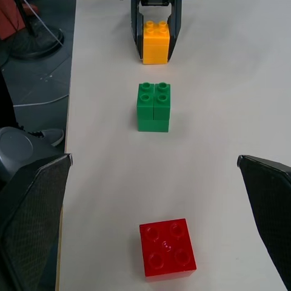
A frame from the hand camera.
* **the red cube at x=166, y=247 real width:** 3.0 cm
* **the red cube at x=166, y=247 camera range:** 14.5 cm
